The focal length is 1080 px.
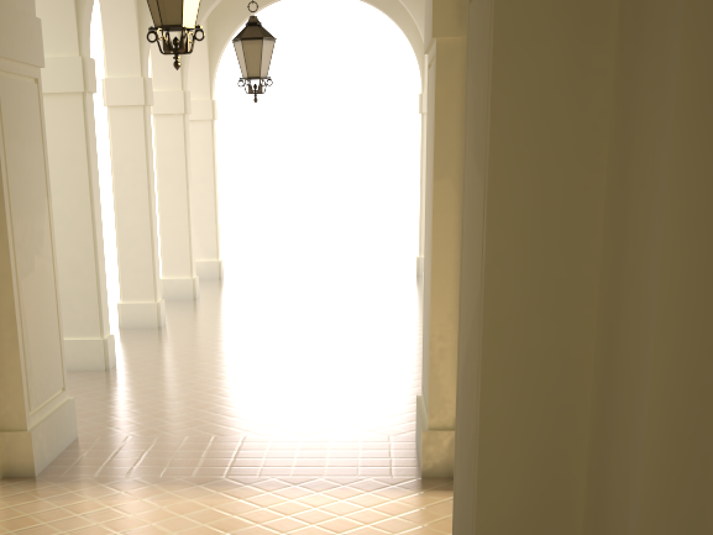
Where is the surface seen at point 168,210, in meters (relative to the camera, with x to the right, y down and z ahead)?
(-3.76, -1.12, 22.23)

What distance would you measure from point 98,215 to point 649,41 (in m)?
11.5

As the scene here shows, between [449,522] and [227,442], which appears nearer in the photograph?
[449,522]

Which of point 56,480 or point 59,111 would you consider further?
point 59,111

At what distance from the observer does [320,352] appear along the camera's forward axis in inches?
626

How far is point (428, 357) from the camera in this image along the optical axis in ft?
31.7

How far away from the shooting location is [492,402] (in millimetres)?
4883

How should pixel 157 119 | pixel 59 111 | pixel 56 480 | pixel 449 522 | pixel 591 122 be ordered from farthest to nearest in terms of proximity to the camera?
1. pixel 157 119
2. pixel 59 111
3. pixel 56 480
4. pixel 449 522
5. pixel 591 122

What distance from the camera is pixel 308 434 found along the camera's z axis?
36.3ft

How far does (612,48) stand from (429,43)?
5001 mm

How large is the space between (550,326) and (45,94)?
11.0 metres

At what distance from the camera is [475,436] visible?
5066mm

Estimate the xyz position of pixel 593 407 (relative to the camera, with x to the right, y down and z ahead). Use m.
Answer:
(1.04, 0.61, 4.81)

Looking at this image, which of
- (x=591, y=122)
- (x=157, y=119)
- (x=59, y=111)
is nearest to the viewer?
(x=591, y=122)

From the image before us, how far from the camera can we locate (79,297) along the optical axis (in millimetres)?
14670

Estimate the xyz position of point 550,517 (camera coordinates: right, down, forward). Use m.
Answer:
(0.90, 1.13, 4.93)

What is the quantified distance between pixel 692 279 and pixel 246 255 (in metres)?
29.2

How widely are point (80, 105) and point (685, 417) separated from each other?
1185cm

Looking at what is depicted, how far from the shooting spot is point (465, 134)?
6070 millimetres

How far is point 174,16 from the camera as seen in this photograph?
24.7ft

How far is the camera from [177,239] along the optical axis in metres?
22.3

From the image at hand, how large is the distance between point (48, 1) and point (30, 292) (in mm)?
5626
